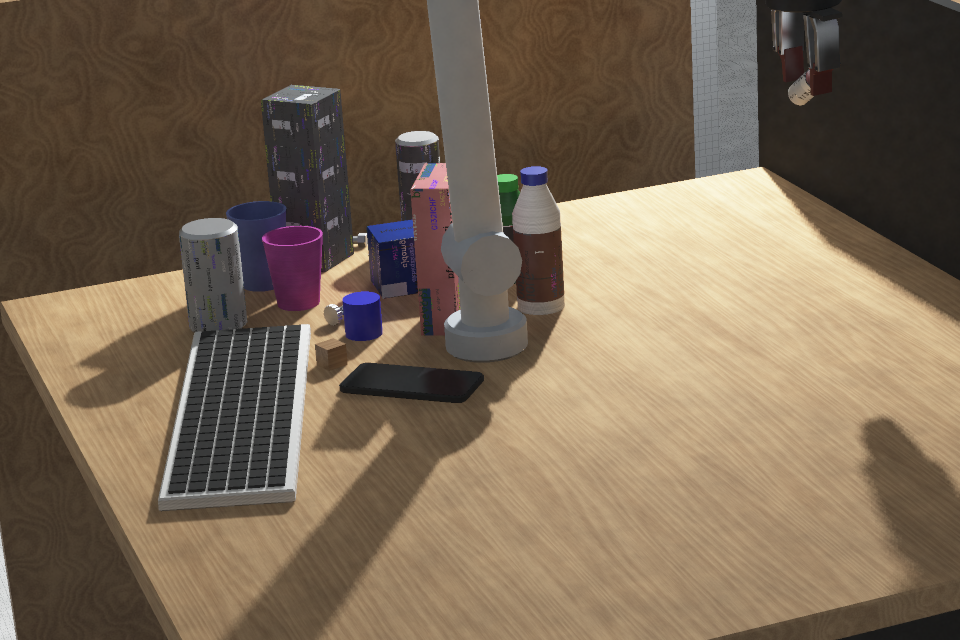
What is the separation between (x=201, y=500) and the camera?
221.9 cm

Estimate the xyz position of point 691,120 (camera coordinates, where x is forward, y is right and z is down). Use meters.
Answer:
(3.329, 0.301, -0.284)

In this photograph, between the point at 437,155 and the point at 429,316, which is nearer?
the point at 429,316

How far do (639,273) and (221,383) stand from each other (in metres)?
0.553

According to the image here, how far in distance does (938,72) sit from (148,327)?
3.086 feet

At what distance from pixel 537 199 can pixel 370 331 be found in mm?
237

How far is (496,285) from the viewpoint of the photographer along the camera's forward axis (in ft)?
8.189

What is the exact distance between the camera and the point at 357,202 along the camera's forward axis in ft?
10.463

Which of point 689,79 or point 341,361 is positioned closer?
point 341,361

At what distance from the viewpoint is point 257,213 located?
109.89 inches

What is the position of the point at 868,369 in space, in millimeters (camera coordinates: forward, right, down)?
(2440, 405, 52)

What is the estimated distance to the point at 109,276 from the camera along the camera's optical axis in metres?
3.098

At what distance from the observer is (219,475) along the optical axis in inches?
88.61

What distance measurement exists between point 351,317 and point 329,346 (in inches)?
3.06

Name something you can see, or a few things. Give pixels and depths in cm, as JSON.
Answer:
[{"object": "box", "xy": [310, 164], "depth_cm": 277.0}]

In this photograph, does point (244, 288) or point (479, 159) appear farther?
point (244, 288)

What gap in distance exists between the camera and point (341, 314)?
8.671ft

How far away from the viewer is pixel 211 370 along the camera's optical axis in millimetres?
2502
